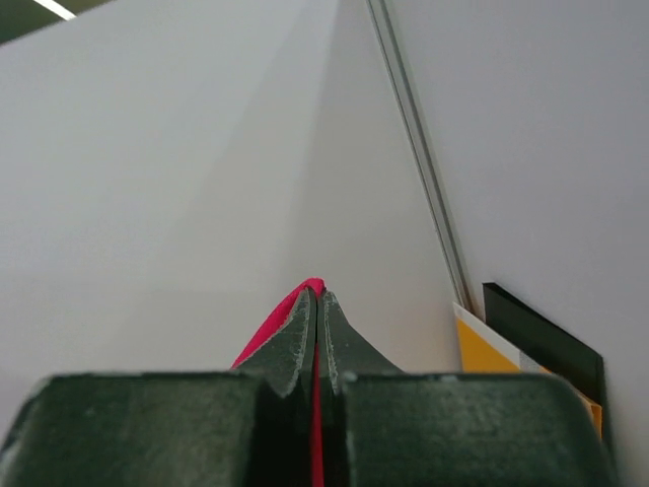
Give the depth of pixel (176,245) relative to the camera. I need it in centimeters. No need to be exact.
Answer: Approximately 71cm
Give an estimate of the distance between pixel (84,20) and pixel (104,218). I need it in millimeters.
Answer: Approximately 308mm
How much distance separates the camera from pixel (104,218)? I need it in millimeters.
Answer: Approximately 673mm
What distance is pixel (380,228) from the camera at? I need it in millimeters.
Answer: Approximately 767mm
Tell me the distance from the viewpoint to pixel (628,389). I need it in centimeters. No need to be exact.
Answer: Approximately 48cm
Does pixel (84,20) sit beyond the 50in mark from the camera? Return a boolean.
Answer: False
